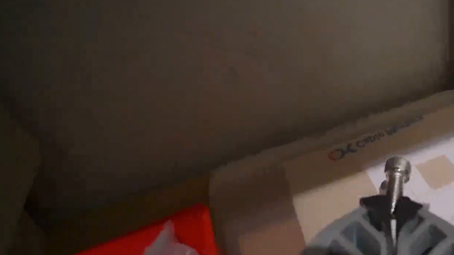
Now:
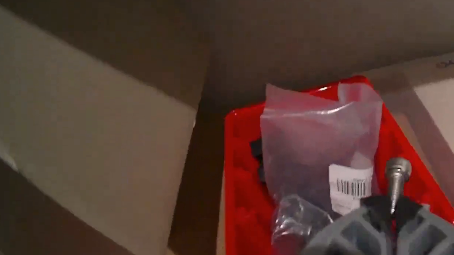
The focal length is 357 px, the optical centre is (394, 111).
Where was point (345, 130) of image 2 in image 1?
out of view
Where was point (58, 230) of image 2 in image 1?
out of view
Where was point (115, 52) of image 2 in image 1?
out of view
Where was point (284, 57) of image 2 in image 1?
[145, 144]
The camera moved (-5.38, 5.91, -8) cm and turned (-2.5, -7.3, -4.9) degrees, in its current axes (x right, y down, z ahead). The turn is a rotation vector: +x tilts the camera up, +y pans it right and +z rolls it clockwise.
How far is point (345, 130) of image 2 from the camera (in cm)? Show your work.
Same point in image 1: out of view, so can't triangulate
Depth ≈ 18.4 cm
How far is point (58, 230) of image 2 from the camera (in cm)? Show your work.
Same point in image 1: out of view, so can't triangulate
Depth ≈ 15.0 cm
